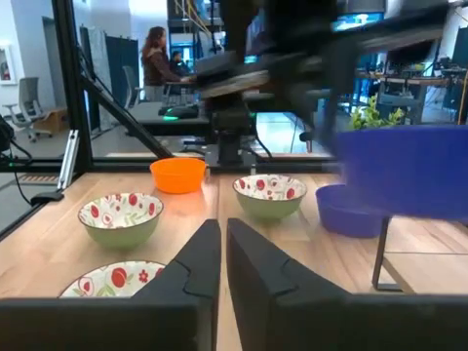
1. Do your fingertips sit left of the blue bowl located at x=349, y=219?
yep
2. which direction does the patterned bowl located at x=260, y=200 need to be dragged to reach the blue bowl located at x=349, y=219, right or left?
right
